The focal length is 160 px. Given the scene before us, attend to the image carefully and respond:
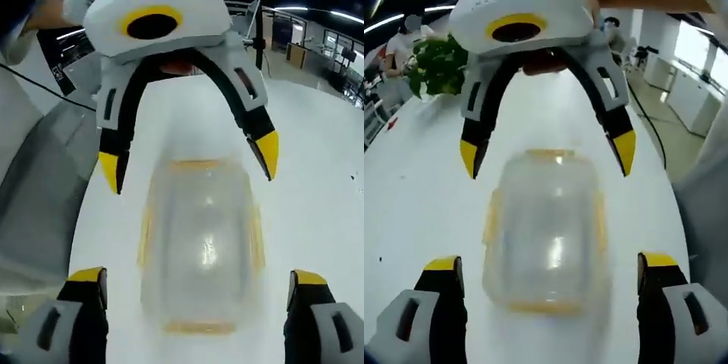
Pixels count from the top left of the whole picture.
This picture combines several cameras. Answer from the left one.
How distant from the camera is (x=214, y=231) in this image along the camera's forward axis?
0.212 metres

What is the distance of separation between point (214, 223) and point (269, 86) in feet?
1.729

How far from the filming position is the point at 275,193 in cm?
22.7

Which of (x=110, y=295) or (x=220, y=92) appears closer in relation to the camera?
(x=110, y=295)

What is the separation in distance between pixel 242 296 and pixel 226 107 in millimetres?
407

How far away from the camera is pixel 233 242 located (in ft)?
0.652

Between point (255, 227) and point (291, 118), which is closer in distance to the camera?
point (255, 227)

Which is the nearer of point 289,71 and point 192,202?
point 192,202

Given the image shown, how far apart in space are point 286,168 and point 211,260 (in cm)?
21.0

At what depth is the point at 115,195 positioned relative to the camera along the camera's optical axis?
0.894 ft

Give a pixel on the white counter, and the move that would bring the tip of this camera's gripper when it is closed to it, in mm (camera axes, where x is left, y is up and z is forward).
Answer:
(330, 189), offset (-262, 55, 84)

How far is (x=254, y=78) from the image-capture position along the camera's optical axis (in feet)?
0.300

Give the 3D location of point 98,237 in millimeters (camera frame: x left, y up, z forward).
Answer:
(142, -91, 233)

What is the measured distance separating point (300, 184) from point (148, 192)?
0.268 meters

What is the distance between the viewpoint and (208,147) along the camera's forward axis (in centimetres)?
29.9

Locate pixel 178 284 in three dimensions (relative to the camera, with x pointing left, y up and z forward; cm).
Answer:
(0.7, -13.4, 18.0)

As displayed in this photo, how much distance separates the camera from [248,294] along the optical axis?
6.16 inches

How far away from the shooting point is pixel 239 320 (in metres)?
0.137
